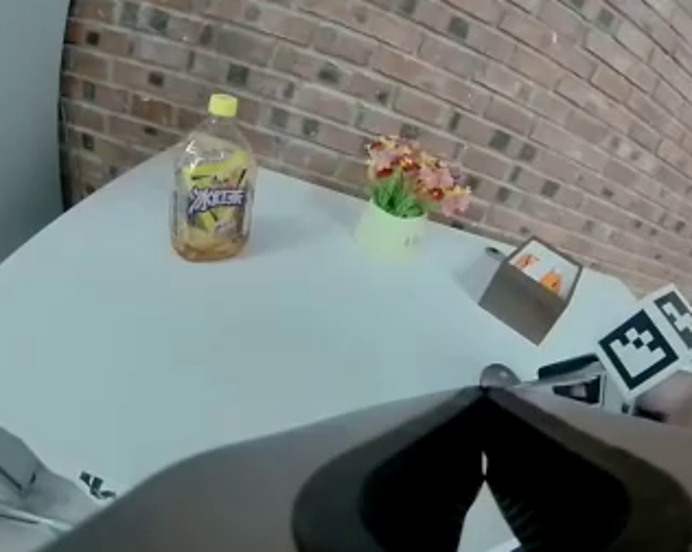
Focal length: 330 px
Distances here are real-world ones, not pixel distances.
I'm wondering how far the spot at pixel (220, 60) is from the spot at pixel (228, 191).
About 392mm
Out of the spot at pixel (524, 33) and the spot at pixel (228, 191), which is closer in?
The spot at pixel (228, 191)
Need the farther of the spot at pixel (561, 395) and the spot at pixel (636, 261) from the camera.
The spot at pixel (636, 261)
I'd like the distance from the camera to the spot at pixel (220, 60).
About 608mm
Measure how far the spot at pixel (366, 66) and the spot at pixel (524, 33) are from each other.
About 328mm
